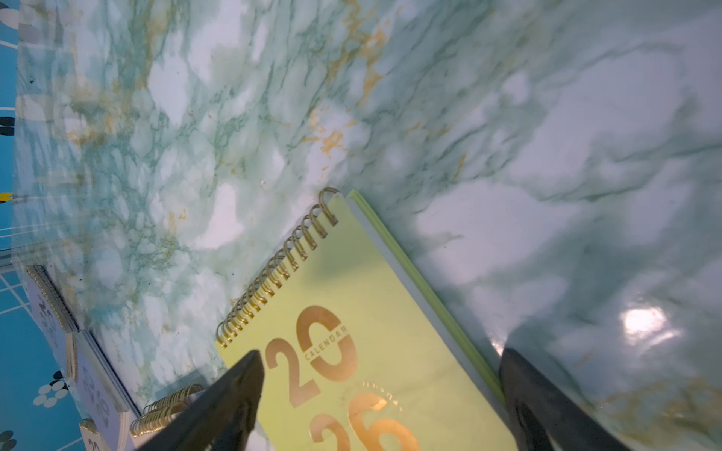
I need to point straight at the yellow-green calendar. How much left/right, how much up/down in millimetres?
2 mm right and 28 mm down to line up with the yellow-green calendar.
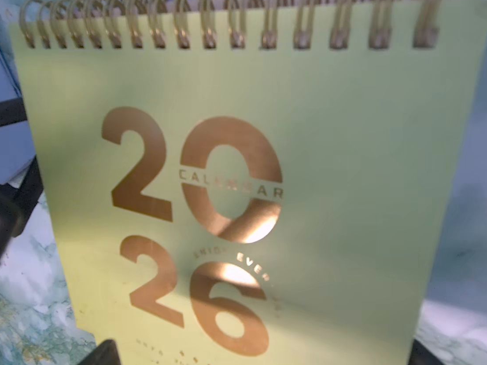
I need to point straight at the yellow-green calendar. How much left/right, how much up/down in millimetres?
1 mm left and 68 mm up to line up with the yellow-green calendar.
